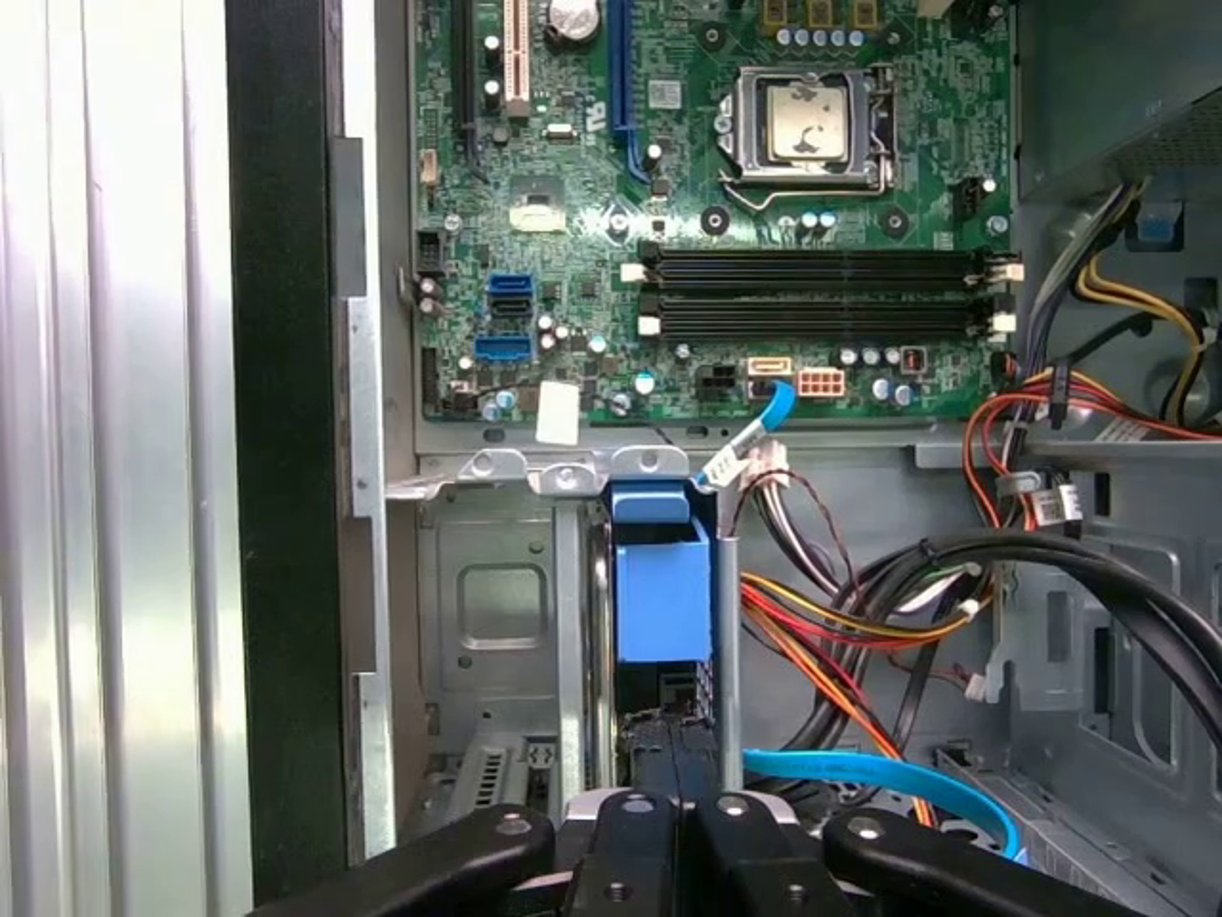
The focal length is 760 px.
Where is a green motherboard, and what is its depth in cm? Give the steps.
Position in the image: (684, 205)
Opposite edges: (415, 212), (1009, 212)
Apparent size = 1009 - 415 = 594 px
Real size ~ 24.4 cm
Depth = focal length * real size / apparent size = 760 * 24.4 / 594 = 31.2 cm
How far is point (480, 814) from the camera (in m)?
0.11
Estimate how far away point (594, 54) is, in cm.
30.1
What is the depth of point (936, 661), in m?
0.33
